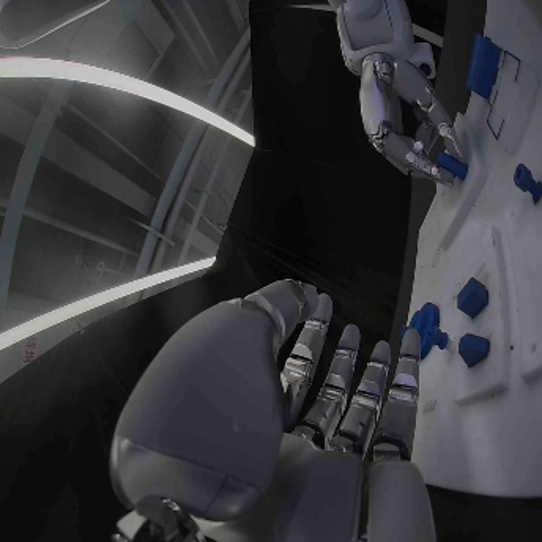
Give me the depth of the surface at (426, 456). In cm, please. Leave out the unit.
11.3
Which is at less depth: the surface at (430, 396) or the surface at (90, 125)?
surface at (430, 396)
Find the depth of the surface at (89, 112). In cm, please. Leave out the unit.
143.7
